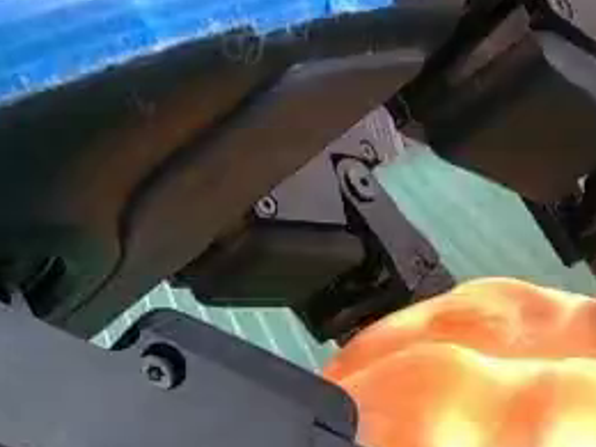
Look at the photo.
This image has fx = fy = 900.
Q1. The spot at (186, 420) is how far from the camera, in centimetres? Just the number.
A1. 7.5

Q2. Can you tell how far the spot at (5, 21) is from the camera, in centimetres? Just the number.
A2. 6.0

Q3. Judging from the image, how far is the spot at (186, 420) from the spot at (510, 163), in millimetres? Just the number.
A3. 66

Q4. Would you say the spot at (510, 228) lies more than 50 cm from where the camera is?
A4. No.

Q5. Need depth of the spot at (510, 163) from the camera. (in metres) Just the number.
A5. 0.122

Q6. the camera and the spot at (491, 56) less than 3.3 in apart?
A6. No.

